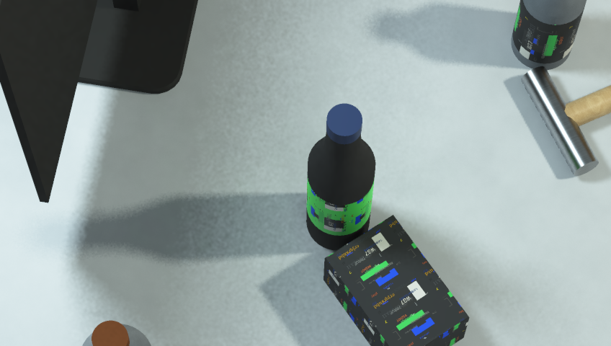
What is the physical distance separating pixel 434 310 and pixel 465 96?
25.2 cm

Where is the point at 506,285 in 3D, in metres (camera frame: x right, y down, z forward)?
(0.189, 0.106, 1.720)

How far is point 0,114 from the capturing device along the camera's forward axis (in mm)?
1785

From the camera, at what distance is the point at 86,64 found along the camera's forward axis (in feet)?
5.89

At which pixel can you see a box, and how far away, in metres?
[393,290], 1.653 metres

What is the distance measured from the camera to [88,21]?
170.6cm

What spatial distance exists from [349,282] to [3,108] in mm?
394

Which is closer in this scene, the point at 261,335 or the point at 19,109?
the point at 19,109

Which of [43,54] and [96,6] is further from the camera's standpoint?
[96,6]

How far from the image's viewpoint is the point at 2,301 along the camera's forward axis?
171.0cm

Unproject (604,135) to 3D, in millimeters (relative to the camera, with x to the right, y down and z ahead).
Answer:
(291, -37, 1781)

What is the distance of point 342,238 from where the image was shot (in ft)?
5.59

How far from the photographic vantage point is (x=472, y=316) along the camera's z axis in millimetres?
1708

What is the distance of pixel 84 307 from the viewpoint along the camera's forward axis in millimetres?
1708

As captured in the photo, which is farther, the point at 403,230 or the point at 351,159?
the point at 403,230

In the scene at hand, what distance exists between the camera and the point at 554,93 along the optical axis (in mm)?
1770

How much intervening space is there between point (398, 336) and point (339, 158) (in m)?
0.18

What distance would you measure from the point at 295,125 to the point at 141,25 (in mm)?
184
